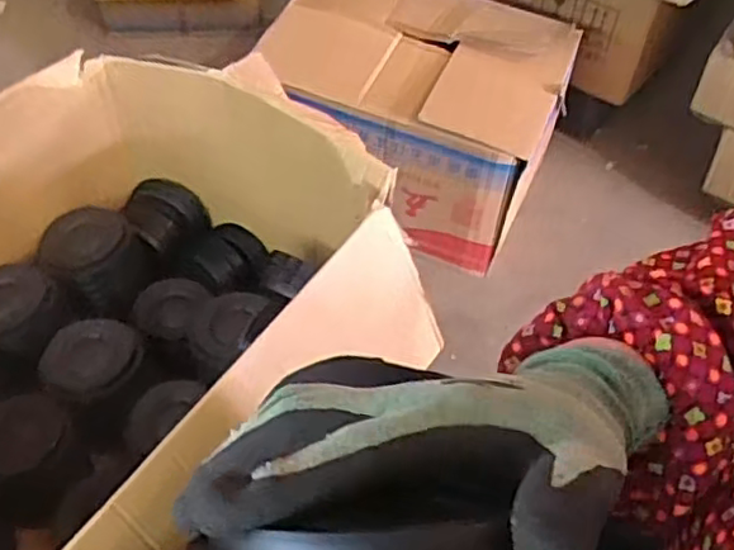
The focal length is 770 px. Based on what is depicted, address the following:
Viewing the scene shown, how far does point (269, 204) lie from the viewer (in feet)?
3.547

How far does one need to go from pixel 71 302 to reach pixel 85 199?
14.2 cm

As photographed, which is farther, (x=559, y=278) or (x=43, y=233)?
(x=559, y=278)

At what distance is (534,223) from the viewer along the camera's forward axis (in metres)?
1.943

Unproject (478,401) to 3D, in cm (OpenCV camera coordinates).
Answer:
(3.9, 4.5, 27.1)

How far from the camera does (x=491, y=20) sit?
166.5 centimetres

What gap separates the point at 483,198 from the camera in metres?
1.531

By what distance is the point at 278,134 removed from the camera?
988mm

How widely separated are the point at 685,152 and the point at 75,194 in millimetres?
1491

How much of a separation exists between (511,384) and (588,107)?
171.8 centimetres

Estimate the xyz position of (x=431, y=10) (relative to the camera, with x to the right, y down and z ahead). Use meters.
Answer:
(0.138, -0.568, 1.678)

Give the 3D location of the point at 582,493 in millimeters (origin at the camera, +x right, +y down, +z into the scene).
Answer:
(62, 63, 219)

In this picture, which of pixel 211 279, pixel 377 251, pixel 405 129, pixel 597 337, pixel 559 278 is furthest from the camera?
pixel 559 278

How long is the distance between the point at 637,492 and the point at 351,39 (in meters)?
1.473

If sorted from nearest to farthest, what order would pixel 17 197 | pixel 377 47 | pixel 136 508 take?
pixel 136 508, pixel 17 197, pixel 377 47

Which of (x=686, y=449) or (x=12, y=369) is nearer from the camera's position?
(x=686, y=449)

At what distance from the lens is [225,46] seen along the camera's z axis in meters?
2.348

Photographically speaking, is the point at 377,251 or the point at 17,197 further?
the point at 17,197

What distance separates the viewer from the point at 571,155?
76.66 inches

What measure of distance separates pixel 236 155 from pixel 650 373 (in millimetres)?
798

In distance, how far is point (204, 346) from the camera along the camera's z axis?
3.208 feet

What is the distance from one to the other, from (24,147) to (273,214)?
332 mm

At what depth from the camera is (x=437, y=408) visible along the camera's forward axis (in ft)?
0.857
